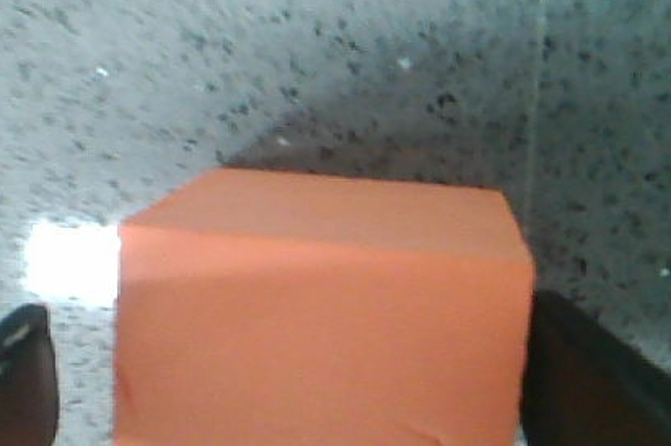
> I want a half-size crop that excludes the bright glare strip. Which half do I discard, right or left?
left
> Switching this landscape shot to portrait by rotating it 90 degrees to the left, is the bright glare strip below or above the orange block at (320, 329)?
below
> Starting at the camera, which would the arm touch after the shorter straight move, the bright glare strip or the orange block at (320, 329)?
the orange block
